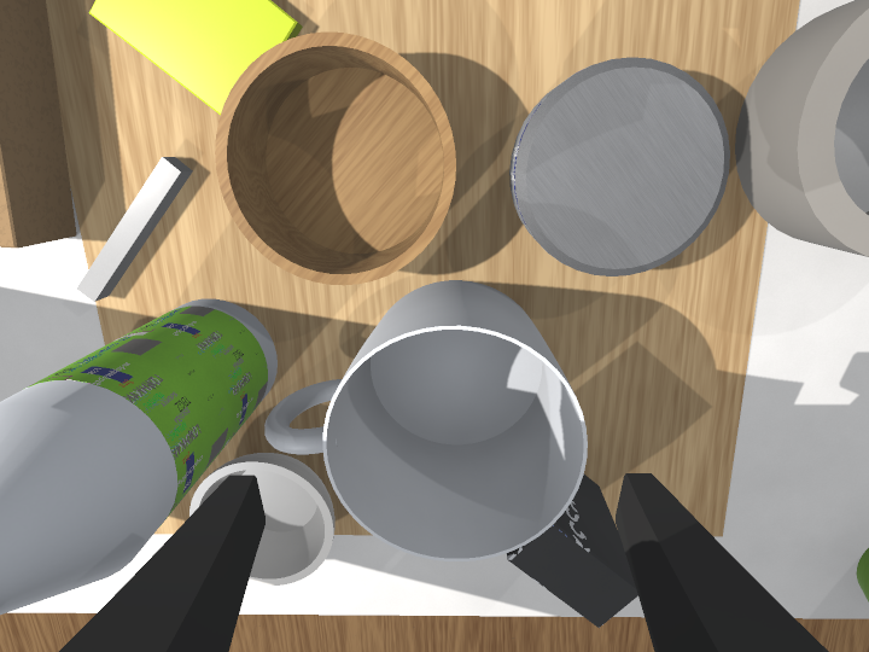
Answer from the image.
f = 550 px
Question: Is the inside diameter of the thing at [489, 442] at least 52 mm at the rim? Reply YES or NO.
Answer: YES.

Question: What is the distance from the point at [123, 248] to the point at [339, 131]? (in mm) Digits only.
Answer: 116

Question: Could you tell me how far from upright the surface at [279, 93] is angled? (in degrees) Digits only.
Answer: 3

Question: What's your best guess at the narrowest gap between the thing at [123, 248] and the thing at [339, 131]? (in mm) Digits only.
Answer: 31

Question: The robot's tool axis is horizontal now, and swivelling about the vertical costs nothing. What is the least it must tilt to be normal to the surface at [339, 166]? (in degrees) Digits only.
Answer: 90

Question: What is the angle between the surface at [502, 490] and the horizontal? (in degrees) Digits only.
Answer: 88

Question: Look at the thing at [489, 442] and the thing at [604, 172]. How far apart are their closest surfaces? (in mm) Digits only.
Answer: 28

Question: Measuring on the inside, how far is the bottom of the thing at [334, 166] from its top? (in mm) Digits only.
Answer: 41

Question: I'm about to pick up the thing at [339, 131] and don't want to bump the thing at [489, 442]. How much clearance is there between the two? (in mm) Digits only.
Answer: 15

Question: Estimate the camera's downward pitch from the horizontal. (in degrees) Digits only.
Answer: 73

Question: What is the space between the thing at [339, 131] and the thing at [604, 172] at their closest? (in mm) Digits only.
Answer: 24

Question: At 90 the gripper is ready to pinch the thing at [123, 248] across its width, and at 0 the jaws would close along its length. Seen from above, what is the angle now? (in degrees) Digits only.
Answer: 49

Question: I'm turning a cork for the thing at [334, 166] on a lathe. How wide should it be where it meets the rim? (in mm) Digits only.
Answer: 85

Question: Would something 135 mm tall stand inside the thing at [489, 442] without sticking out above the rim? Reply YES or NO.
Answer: NO.

